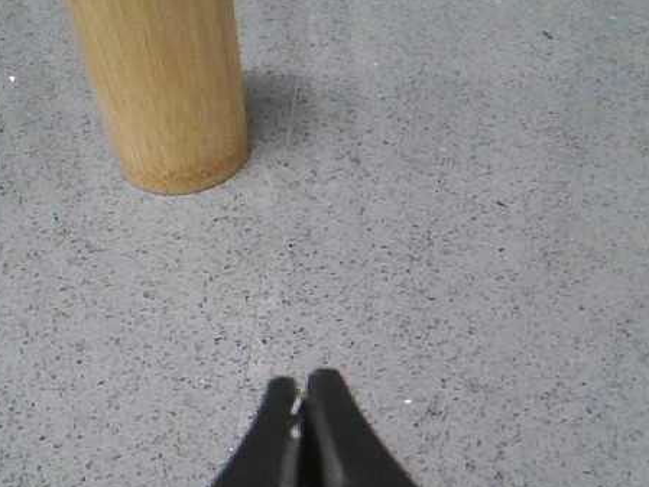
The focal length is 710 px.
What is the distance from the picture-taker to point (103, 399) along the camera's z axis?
0.310 meters

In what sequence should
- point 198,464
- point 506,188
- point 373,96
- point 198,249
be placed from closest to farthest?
point 198,464, point 198,249, point 506,188, point 373,96

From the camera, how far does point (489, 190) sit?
15.69 inches

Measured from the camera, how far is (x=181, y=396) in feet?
1.022

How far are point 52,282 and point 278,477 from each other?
0.301m

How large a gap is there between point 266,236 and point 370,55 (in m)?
0.179

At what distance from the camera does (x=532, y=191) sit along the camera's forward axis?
39.8 centimetres

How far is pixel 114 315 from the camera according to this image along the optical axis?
0.340m

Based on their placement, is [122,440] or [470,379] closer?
[122,440]

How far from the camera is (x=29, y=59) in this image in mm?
483

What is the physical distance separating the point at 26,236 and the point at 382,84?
9.36 inches

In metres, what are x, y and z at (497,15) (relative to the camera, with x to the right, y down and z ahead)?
(0.125, -0.165, 0.519)

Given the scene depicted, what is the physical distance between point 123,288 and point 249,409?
0.094m

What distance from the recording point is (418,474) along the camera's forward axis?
289 millimetres

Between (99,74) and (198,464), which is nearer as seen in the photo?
(198,464)

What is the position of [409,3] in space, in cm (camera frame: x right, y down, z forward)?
(6.3, -17.8, 53.1)

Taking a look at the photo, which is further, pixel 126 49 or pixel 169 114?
pixel 169 114

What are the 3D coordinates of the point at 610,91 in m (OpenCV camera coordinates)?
(0.181, -0.096, 0.458)

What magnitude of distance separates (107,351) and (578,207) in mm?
254

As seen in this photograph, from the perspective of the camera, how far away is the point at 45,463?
29.1cm

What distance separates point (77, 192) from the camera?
15.57 inches

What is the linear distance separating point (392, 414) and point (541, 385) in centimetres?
6.7

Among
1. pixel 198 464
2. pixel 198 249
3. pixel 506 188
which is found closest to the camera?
pixel 198 464
